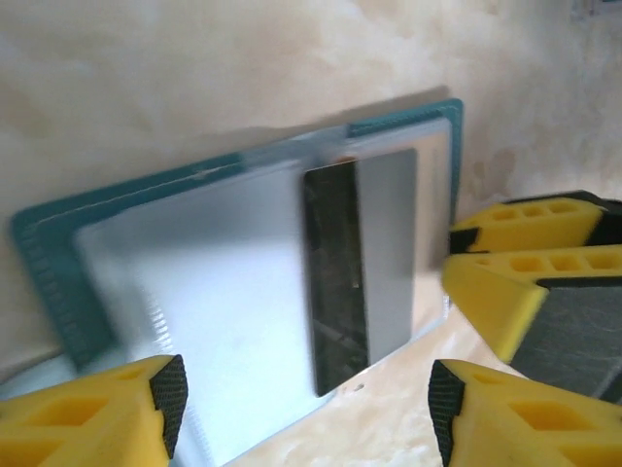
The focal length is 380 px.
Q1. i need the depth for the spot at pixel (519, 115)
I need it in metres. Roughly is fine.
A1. 0.20 metres

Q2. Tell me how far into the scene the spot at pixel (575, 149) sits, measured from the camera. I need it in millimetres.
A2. 247 millimetres

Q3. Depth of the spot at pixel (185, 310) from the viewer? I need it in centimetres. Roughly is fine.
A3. 11 centimetres

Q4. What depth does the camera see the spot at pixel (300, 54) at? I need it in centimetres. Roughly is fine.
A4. 12 centimetres

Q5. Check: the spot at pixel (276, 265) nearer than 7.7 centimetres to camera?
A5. nope

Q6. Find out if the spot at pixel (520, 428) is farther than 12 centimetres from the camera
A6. nope

